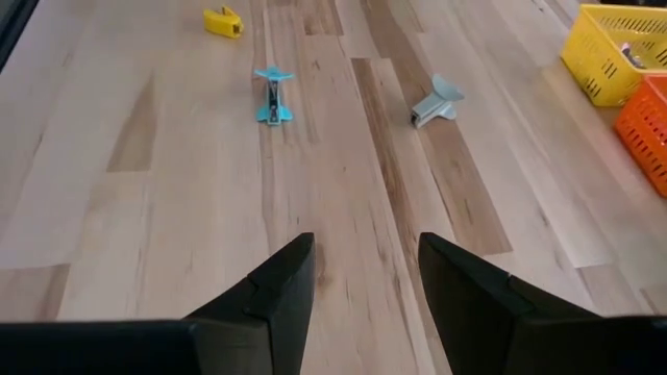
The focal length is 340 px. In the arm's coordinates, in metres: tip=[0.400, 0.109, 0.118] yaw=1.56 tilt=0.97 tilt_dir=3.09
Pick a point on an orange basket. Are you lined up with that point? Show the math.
Orange basket: at (642, 119)
Where the gripper would land if lowered vertically: (345, 330)
Offset right in the picture: about 0.280 m
Offset up in the picture: about 0.185 m
Picture right, in the arm's axes = (cos(yaw), sin(yaw)) = (cos(1.56), sin(1.56)) = (0.011, 1.000)
Picture up, in the arm's axes = (-sin(yaw), cos(yaw)) = (-1.000, 0.011)
Move = offset right * picture right + offset up * picture up = 0.280 * (0.011, 1.000) + 0.185 * (-1.000, 0.011) = (-0.182, 0.282) m
New position = tip + move = (0.400, 0.109) + (-0.182, 0.282) = (0.218, 0.391) m
Distance to move = sqrt((-0.182)^2 + 0.282^2) = 0.336 m
Lined up (within 0.02 m)? 0.336 >= 0.02, so no
